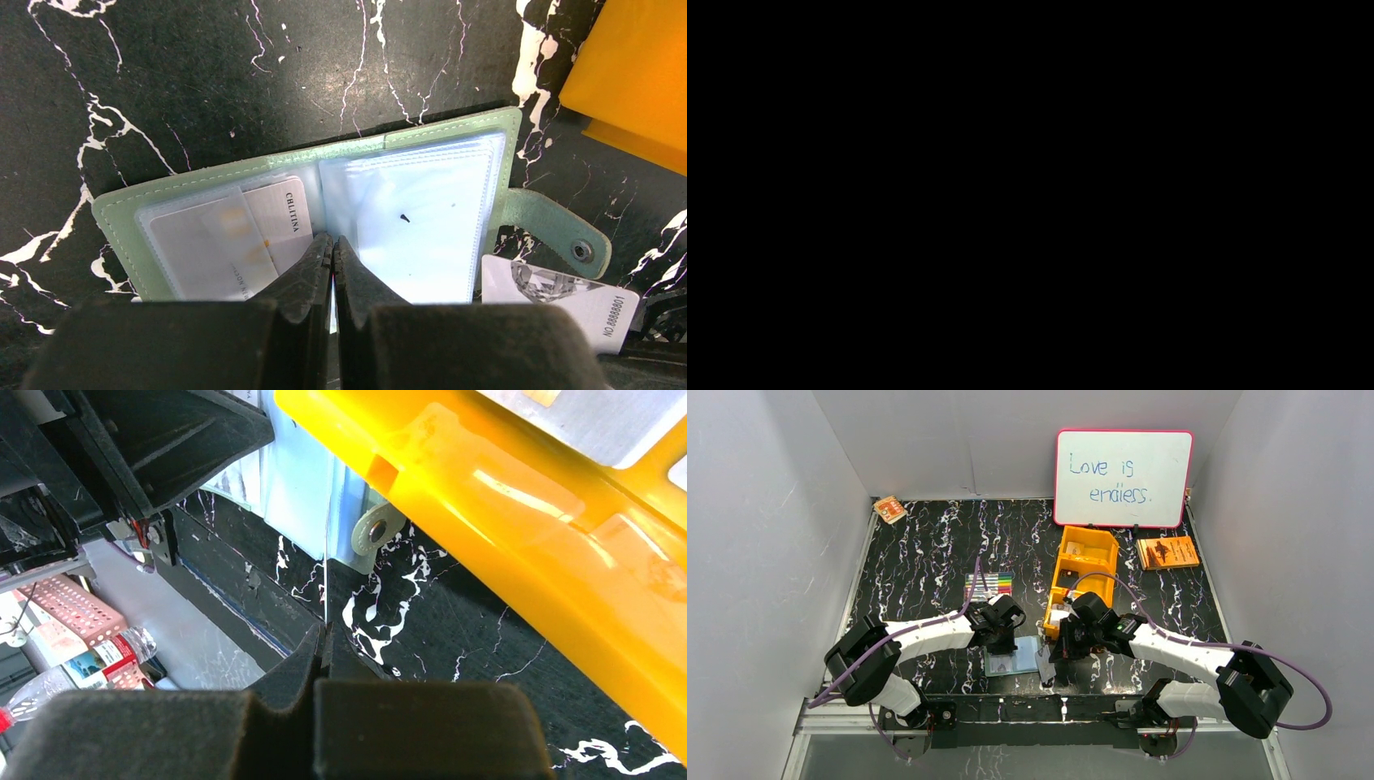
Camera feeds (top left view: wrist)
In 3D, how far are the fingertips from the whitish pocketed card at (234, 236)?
0.040 metres
